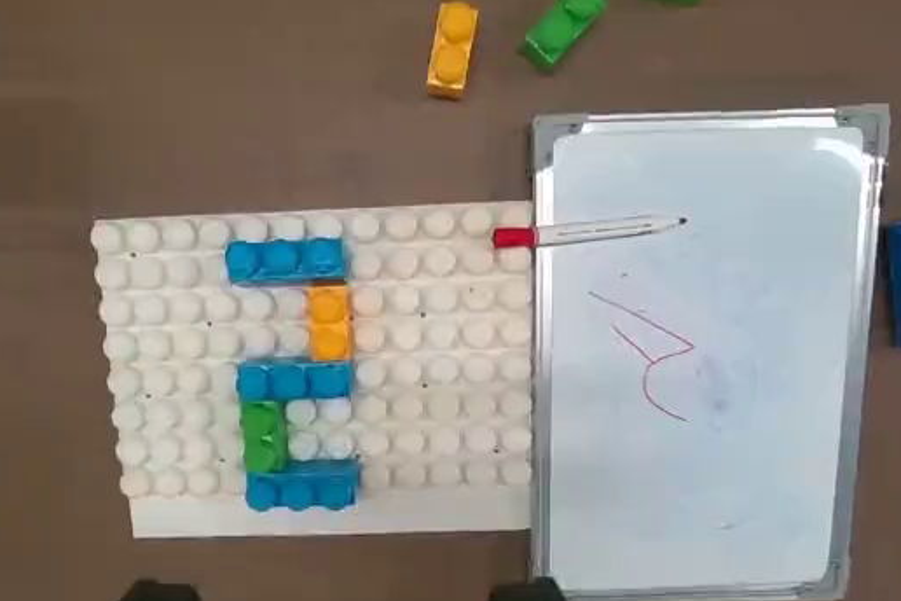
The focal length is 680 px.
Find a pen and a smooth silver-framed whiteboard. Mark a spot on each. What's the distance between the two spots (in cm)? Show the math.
Pen: pixel (624, 226), depth: about 57.0 cm
Smooth silver-framed whiteboard: pixel (702, 346), depth: about 58.8 cm
Gap in the image plane: about 12.6 cm
Depth gap = 58.8 - 57.0 = 1.8 cm
Total distance = sqrt(gap in the image plane^2 + depth gap^2) = sqrt(12.6^2 + 1.8^2) = 12.7 cm
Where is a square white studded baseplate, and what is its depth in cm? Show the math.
Position in the image: (439, 416)
Opposite edges: (108, 375), (529, 366)
Size in pixels = sqrt((529 - 108)^2 + (375 - 366)^2) = 421 px
Actual size: about 37.0 cm
Distance from the camera = focal length * actual size / size in pixels = 680 * 37.0 / 421 = 59.8 cm
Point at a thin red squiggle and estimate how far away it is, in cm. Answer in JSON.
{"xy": [598, 296], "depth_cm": 58.2}
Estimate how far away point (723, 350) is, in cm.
58.9
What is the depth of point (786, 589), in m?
0.630
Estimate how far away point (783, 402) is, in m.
0.597
